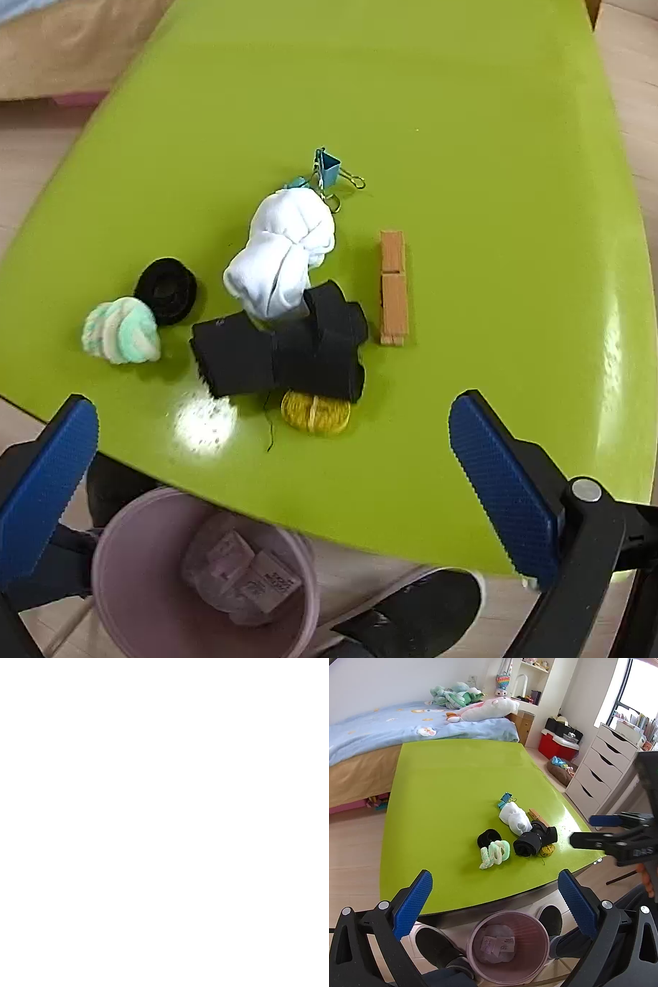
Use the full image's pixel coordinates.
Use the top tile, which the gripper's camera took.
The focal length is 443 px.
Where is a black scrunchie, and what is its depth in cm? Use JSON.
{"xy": [166, 287], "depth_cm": 23.4}
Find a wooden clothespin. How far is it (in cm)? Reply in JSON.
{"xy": [393, 287], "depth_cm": 21.0}
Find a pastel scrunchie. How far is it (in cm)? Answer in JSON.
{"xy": [120, 333], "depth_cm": 19.9}
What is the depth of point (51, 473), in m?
0.08
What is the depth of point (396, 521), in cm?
16.8
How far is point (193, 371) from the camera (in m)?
0.22
